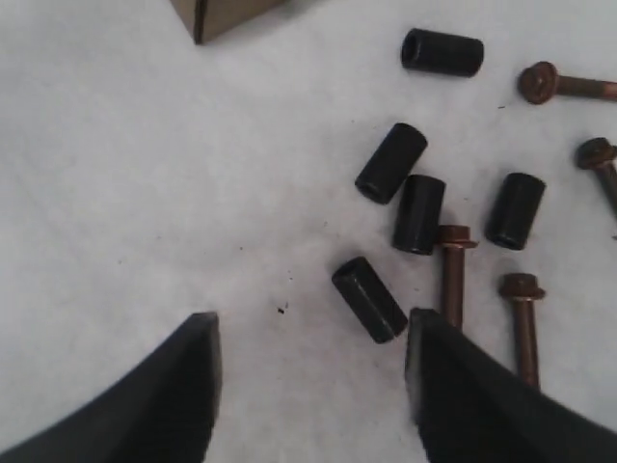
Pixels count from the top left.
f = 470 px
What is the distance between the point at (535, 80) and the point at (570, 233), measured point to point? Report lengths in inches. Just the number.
3.0
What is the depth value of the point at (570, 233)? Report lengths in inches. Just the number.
9.2
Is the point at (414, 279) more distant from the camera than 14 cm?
yep
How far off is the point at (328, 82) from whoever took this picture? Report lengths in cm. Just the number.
20.6
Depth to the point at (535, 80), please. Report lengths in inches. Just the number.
8.4
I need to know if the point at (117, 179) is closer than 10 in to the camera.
yep
